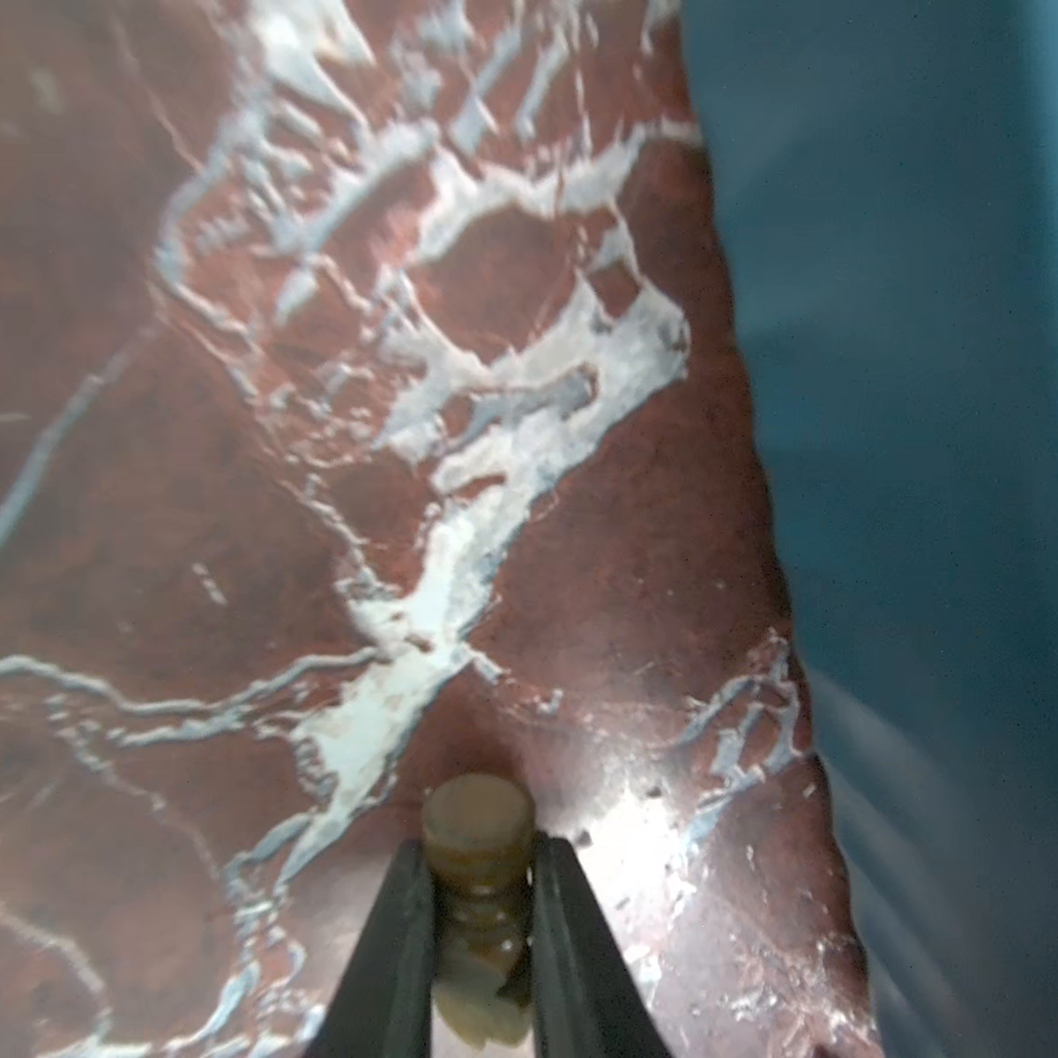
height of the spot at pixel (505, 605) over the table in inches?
~0.0 inches

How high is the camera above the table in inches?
~3.8 inches

